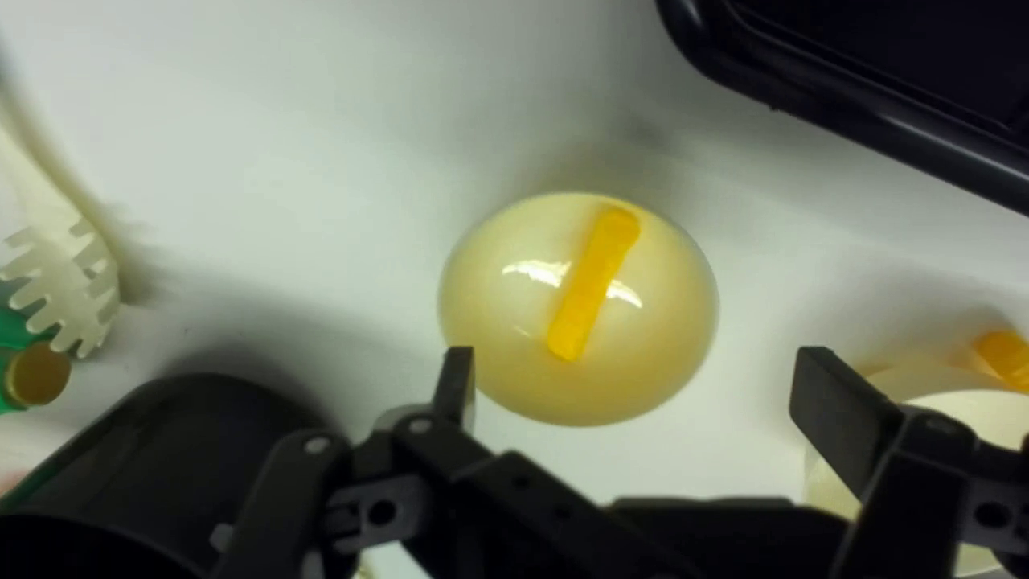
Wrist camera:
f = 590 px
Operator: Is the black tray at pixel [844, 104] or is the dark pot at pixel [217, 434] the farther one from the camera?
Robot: the dark pot
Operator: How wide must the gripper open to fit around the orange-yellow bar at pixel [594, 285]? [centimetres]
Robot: 1.4 cm
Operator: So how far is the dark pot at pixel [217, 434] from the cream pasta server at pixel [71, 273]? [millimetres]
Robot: 81 mm
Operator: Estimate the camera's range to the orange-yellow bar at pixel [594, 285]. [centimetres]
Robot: 19.1 cm
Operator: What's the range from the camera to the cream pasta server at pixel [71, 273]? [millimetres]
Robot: 219 mm
